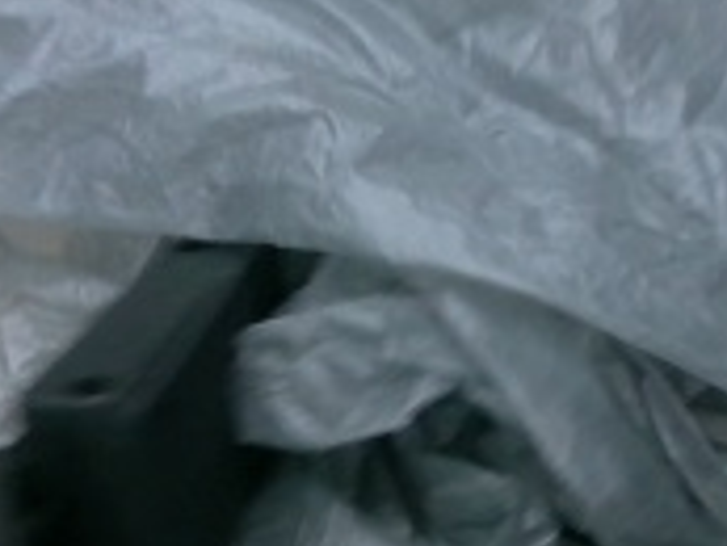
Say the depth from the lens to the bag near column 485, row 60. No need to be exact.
10 cm.

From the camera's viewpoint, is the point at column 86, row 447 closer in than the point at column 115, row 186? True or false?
True.

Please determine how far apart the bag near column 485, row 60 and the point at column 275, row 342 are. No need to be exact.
4 cm.

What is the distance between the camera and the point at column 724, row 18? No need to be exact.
9 cm.

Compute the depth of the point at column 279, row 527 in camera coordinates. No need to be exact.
9 cm.

